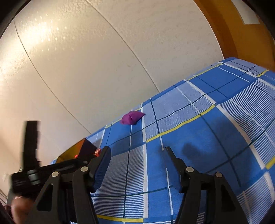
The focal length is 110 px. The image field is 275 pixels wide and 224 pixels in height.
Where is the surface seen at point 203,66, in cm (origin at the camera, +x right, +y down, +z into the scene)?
(27.6, -21.8, 33.1)

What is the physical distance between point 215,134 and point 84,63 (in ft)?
1.471

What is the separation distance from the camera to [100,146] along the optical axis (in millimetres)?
330

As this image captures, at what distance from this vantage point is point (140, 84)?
15.13 inches

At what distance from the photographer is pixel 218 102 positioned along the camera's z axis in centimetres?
16.9

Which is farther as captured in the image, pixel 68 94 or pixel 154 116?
pixel 68 94

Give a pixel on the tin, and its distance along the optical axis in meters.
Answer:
(80, 149), 0.280 meters

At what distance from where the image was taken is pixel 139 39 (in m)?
0.287

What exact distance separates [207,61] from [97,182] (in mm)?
504

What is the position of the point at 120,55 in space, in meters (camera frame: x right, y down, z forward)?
(-0.058, -0.228, 0.320)

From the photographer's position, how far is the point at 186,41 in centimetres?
28.1

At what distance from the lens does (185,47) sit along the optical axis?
29.4cm

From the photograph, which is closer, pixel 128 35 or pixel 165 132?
pixel 165 132

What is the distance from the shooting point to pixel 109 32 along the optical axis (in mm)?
267

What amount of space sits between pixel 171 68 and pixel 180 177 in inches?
14.90

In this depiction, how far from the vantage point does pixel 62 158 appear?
41.5 centimetres

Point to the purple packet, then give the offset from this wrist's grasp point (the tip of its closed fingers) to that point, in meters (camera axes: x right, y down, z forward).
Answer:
[131, 117], offset (-0.015, -0.043, 0.166)

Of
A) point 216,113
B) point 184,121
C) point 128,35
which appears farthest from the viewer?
point 128,35

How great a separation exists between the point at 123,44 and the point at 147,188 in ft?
1.334
